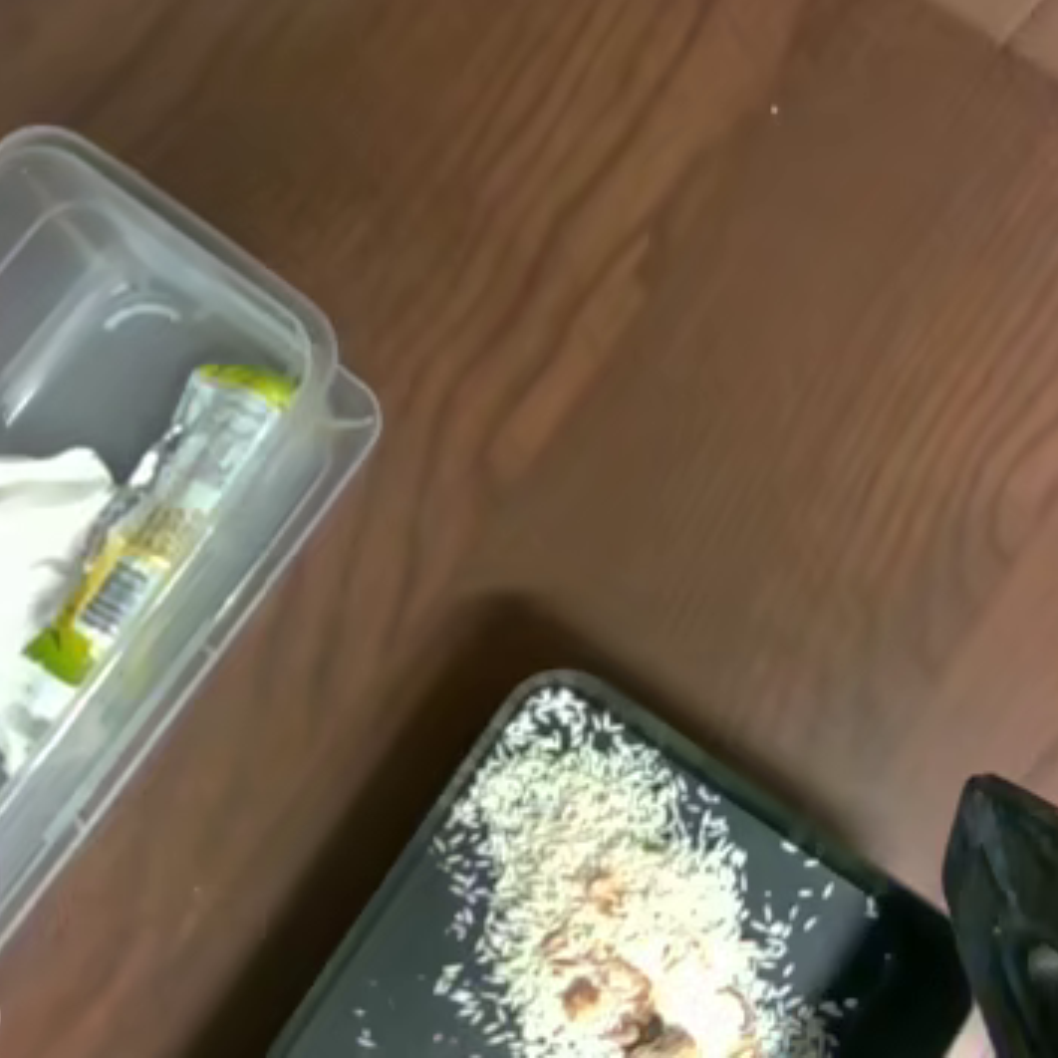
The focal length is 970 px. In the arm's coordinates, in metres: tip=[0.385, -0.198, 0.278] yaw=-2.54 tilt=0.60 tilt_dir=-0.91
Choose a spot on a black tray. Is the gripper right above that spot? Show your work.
Black tray: at (871, 954)
Where the gripper would land: (481, 730)
Gap right in the image ≈ 0.146 m
Gap up in the image ≈ -0.082 m
Image right, in the arm's axes = (cos(yaw), sin(yaw)) = (cos(-2.54), sin(-2.54)) = (-0.824, -0.566)
Image up, in the arm's axes = (-sin(yaw), cos(yaw)) = (0.566, -0.824)
Move = gap right × image right + gap up × image up = 0.146 × (-0.824, -0.566) + (-0.082) × (0.566, -0.824) = (-0.167, -0.015) m
Target = tip + move = (0.385, -0.198) + (-0.167, -0.015) = (0.218, -0.213) m
Length of the move = √((-0.167)² + (-0.015)²) = 0.168 m
Lined up (within 0.02 m)? 0.168 ≥ 0.02, so no
